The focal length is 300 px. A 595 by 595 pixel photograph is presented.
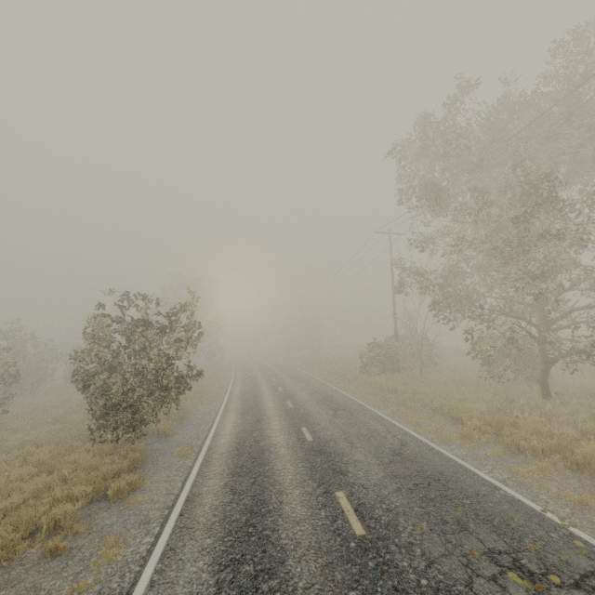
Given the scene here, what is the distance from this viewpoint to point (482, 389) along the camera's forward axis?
16812 mm

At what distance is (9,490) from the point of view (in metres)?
8.52

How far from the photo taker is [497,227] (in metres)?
12.3

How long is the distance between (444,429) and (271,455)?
6.45m

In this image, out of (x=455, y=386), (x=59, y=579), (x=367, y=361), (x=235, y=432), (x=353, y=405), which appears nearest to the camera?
(x=59, y=579)

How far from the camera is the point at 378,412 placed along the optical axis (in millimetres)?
13461

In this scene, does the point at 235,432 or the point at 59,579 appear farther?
the point at 235,432

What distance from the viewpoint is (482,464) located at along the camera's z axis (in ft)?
26.6

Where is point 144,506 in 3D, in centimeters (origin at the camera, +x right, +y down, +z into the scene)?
(-375, 511, 729)

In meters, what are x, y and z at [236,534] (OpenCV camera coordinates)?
(-1.15, 4.46, 5.61)

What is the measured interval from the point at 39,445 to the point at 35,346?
24.5m

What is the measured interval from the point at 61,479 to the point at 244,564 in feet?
25.9

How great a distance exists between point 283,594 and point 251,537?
1444 mm

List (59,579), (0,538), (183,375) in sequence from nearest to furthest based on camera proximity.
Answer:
(59,579) → (0,538) → (183,375)

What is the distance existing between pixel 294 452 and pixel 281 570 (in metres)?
4.65

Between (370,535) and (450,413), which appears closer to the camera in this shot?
(370,535)

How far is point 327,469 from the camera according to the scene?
7.90 m

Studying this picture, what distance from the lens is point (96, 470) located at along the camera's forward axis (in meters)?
8.73

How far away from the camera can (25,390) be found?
27.2 m

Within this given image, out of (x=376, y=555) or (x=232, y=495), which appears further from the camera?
(x=232, y=495)

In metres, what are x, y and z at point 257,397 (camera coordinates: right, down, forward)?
(-2.50, 6.18, 18.41)

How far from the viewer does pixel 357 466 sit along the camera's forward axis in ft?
26.1
